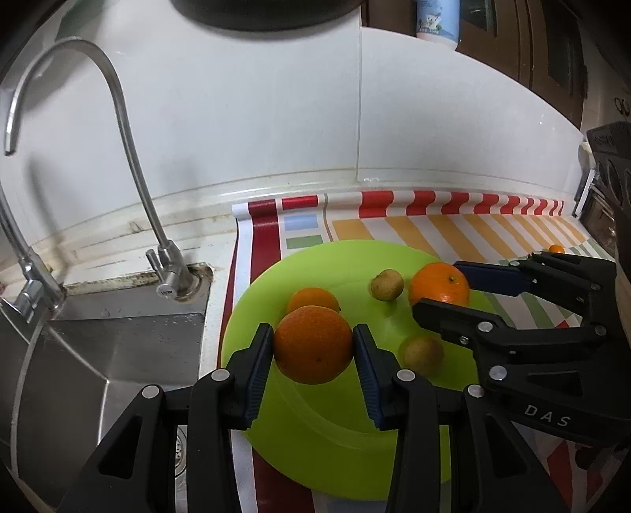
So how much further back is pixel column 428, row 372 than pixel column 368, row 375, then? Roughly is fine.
I'd say 52 millimeters.
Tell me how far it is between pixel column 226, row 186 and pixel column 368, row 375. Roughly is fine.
About 267 millimeters, straight-line.
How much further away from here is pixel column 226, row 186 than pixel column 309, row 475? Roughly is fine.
My estimate is 178 millimeters.
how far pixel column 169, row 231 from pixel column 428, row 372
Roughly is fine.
Close to 324 millimeters.
